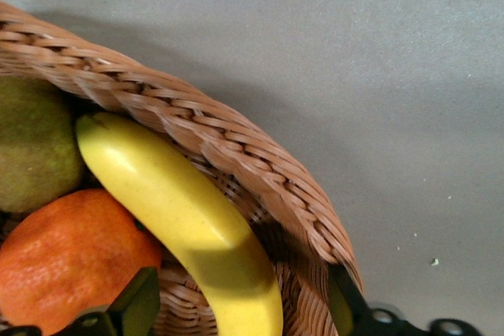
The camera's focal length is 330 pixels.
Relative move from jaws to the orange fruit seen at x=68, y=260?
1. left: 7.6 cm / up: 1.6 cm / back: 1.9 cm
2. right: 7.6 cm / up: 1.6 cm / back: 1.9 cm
1
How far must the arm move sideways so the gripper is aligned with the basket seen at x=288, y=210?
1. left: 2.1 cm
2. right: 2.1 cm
2
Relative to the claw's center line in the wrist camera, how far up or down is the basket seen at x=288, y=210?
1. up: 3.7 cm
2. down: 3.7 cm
1
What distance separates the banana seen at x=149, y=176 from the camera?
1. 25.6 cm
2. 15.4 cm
2
